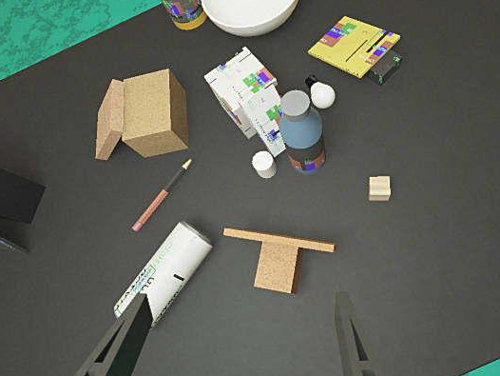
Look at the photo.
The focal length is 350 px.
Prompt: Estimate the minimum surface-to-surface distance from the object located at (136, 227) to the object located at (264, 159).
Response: Approximately 99 millimeters.

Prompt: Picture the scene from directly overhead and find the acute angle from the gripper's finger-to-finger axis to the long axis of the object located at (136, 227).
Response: Approximately 53 degrees.

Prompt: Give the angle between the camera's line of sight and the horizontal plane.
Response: Approximately 66 degrees.

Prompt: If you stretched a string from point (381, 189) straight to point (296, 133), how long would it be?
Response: Approximately 134 millimeters.

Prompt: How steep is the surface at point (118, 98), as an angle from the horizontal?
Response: Approximately 47 degrees.

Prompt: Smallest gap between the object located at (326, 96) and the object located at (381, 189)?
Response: Approximately 121 millimeters.

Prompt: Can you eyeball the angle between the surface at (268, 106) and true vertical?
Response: Approximately 26 degrees.

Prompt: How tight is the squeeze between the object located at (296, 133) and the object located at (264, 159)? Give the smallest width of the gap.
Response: Approximately 21 millimeters.

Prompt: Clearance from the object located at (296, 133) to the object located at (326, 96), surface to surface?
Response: Approximately 48 millimeters.

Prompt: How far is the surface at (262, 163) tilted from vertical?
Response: Approximately 89 degrees.

